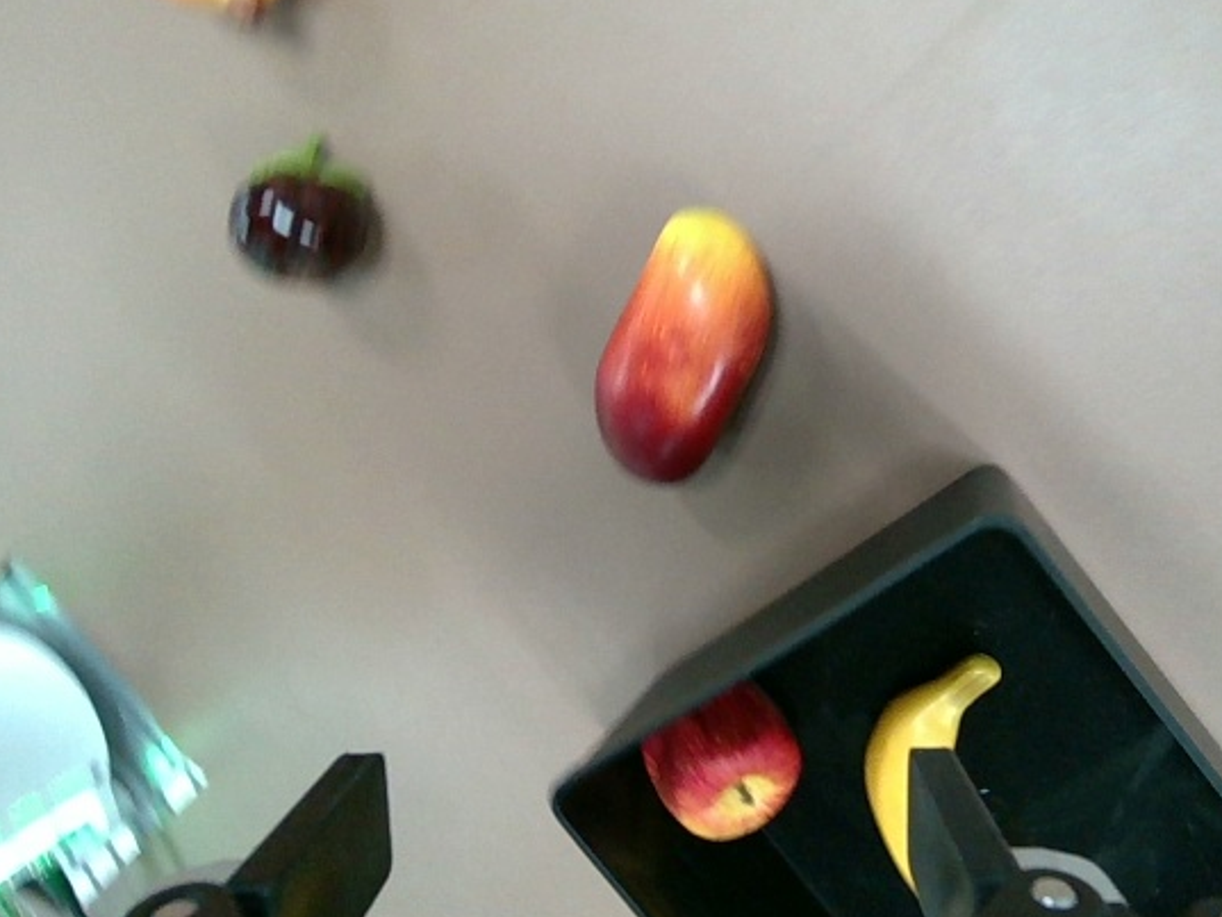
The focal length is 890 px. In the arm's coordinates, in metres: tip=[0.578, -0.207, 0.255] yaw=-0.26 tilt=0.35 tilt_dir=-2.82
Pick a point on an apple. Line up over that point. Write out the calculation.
Apple: at (720, 761)
Spot straight below the gripper: (852, 415)
Error right in the image: about -0.048 m
Error up in the image: about -0.151 m
Image right, in the arm's axes = (cos(yaw), sin(yaw)) = (cos(-0.26), sin(-0.26)) = (0.966, -0.257)
Image up, in the arm's axes = (-sin(yaw), cos(yaw)) = (0.257, 0.966)
Move = error right * image right + error up * image up = -0.048 * (0.966, -0.257) + (-0.151) * (0.257, 0.966) = (-0.085, -0.134) m
Target = tip + move = (0.578, -0.207) + (-0.085, -0.134) = (0.493, -0.341) m
Distance to move = sqrt((-0.085)^2 + (-0.134)^2) = 0.159 m
Already lined up (within 0.02 m)? 0.159 >= 0.02, so no
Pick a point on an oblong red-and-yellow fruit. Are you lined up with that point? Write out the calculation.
Oblong red-and-yellow fruit: at (688, 342)
Spot straight below the gripper: (852, 415)
Error right in the image: about -0.060 m
Error up in the image: about 0.042 m
Image right, in the arm's axes = (cos(yaw), sin(yaw)) = (cos(-0.26), sin(-0.26)) = (0.966, -0.257)
Image up, in the arm's axes = (-sin(yaw), cos(yaw)) = (0.257, 0.966)
Move = error right * image right + error up * image up = -0.060 * (0.966, -0.257) + 0.042 * (0.257, 0.966) = (-0.047, 0.056) m
Target = tip + move = (0.578, -0.207) + (-0.047, 0.056) = (0.531, -0.151) m
Distance to move = sqrt((-0.047)^2 + 0.056^2) = 0.073 m
Lined up (within 0.02 m)? 0.073 >= 0.02, so no
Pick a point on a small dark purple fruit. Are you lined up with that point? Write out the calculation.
Small dark purple fruit: at (306, 226)
Spot straight below the gripper: (852, 415)
Error right in the image: about -0.252 m
Error up in the image: about 0.090 m
Image right, in the arm's axes = (cos(yaw), sin(yaw)) = (cos(-0.26), sin(-0.26)) = (0.966, -0.257)
Image up, in the arm's axes = (-sin(yaw), cos(yaw)) = (0.257, 0.966)
Move = error right * image right + error up * image up = -0.252 * (0.966, -0.257) + 0.090 * (0.257, 0.966) = (-0.220, 0.152) m
Target = tip + move = (0.578, -0.207) + (-0.220, 0.152) = (0.358, -0.055) m
Distance to move = sqrt((-0.220)^2 + 0.152^2) = 0.267 m
Lined up (within 0.02 m)? 0.267 >= 0.02, so no
